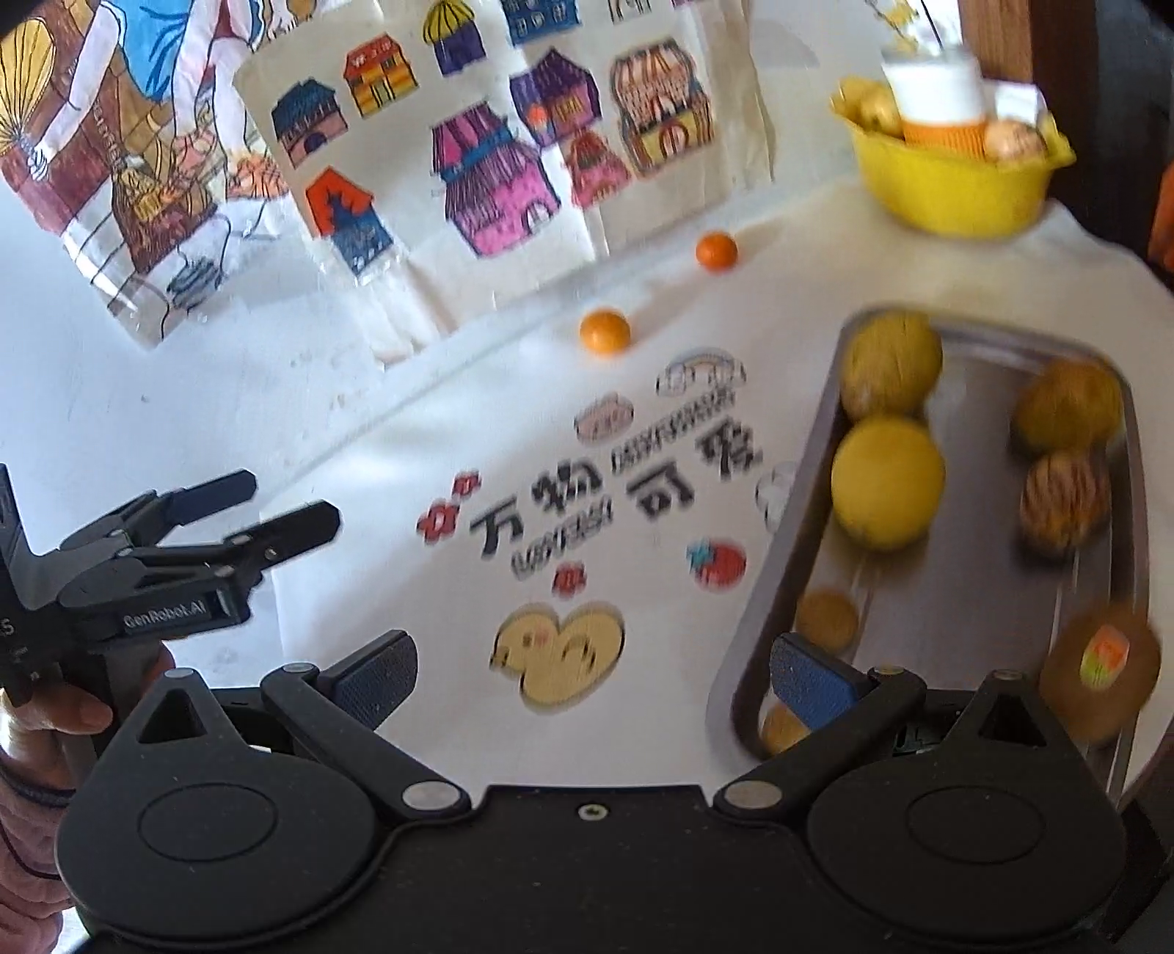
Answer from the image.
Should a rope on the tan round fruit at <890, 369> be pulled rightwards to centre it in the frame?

no

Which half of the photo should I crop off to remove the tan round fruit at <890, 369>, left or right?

right

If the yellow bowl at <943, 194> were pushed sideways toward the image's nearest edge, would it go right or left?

right

